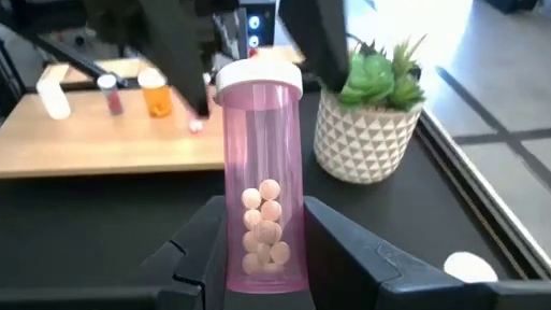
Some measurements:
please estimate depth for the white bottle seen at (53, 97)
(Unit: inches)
21.9
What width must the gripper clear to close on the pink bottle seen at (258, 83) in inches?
0.8
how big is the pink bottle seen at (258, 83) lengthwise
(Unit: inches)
2.4
